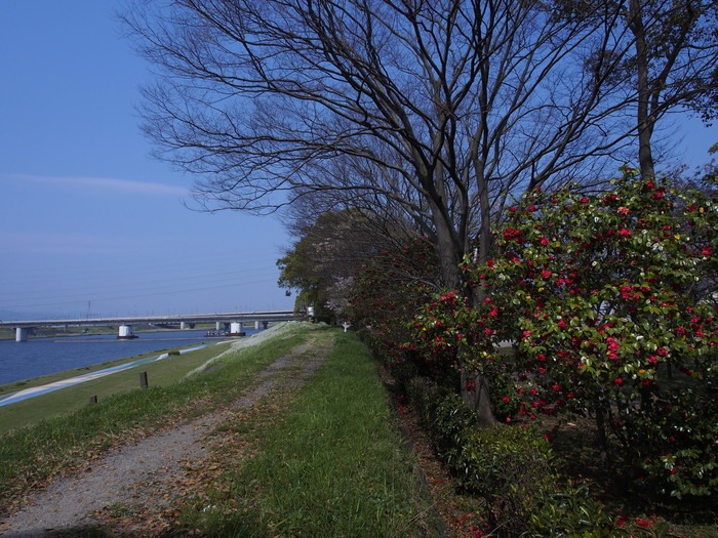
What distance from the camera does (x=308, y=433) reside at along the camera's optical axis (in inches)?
258

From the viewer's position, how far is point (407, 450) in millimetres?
6543

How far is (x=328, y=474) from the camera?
4.92m

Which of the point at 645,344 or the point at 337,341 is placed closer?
the point at 645,344

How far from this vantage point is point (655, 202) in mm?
5188

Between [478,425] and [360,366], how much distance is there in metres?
8.25

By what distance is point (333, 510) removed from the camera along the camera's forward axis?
13.8ft

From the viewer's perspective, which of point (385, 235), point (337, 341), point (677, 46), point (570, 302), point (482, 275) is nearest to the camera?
point (570, 302)

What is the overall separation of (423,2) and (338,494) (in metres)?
5.60

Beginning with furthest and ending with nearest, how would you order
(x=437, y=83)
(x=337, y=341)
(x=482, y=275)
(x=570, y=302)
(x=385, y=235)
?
1. (x=337, y=341)
2. (x=385, y=235)
3. (x=437, y=83)
4. (x=482, y=275)
5. (x=570, y=302)

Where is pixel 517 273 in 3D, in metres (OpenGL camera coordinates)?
(1.59, -0.04, -5.35)

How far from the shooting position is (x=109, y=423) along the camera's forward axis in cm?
799

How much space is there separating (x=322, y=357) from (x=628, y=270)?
48.6ft

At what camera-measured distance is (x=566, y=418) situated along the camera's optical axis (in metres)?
5.69

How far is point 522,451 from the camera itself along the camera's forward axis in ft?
14.1

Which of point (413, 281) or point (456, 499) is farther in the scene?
point (413, 281)

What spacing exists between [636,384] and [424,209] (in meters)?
7.45

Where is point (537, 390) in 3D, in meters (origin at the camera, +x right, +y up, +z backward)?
(1.81, -1.23, -5.40)

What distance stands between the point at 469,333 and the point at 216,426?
4.02m

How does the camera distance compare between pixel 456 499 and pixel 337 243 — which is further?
pixel 337 243

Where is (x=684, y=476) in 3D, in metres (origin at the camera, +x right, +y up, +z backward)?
(2.85, -1.81, -4.67)

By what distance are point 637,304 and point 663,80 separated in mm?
4846

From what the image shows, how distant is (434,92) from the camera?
903 cm
